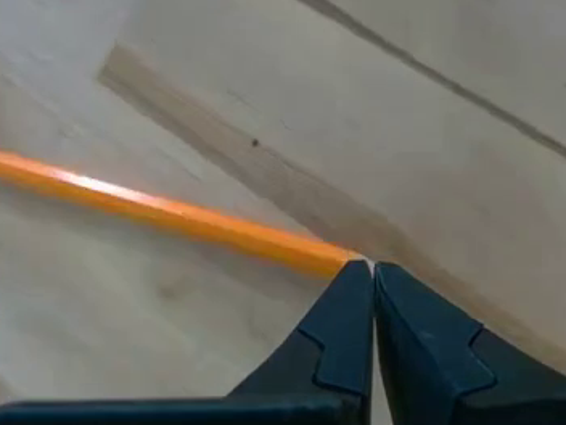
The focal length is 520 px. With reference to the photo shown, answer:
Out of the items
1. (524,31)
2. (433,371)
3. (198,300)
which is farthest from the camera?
(198,300)

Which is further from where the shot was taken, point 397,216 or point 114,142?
point 114,142

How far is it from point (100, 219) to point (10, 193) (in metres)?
0.030

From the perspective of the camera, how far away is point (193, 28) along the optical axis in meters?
0.130

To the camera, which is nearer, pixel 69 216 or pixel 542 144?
pixel 542 144

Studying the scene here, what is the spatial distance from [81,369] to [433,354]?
111 mm

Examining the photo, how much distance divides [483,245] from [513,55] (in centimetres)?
4.0

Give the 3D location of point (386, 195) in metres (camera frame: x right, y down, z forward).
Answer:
(0.023, -0.004, 0.115)

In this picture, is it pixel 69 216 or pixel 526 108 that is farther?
pixel 69 216

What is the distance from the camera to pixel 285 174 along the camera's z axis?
12.4cm

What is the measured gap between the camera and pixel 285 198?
0.124 metres

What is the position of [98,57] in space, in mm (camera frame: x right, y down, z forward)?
(-48, -41, 140)

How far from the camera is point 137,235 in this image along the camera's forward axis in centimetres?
13.9

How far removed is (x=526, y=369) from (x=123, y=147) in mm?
110

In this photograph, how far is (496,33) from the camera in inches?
4.14

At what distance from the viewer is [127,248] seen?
14.0cm

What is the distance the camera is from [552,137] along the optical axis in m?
0.102

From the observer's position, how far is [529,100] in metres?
0.104

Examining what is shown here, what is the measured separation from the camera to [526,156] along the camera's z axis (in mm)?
104

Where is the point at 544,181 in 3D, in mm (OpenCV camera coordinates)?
(54, -6, 104)

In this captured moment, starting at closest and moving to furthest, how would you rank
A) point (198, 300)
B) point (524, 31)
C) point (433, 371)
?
1. point (433, 371)
2. point (524, 31)
3. point (198, 300)

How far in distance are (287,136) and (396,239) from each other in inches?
1.37
